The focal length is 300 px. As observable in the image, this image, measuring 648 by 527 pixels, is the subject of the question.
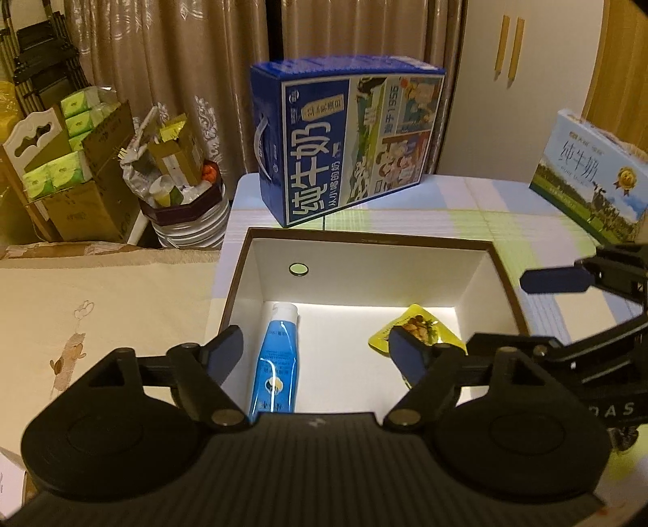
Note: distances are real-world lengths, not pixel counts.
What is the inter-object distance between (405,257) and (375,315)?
0.09m

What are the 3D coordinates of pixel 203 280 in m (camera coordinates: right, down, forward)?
(-0.289, 0.060, 0.726)

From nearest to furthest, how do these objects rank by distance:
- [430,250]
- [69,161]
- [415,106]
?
[430,250]
[415,106]
[69,161]

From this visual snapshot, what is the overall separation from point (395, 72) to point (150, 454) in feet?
1.40

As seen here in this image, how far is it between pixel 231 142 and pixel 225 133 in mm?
56

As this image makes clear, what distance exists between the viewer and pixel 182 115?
0.89 m

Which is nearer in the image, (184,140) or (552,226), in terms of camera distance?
(552,226)

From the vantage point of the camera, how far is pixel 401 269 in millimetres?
299

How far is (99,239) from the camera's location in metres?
0.83

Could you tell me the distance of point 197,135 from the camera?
1355 mm

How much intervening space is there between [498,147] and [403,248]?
0.90 meters

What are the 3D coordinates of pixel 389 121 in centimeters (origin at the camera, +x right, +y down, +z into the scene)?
(10.2, -19.2, 38.9)

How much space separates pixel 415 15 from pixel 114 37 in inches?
54.62

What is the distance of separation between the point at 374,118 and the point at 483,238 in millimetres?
258

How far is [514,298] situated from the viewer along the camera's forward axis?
0.733ft

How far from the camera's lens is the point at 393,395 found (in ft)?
0.91

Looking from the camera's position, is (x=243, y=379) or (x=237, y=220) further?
(x=237, y=220)

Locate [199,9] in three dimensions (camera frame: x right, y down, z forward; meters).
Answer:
(-0.509, -1.067, 0.897)

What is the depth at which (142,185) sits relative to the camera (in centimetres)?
81.0

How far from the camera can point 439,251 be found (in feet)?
0.91

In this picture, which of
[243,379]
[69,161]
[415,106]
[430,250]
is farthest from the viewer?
[69,161]

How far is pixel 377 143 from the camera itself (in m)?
0.41
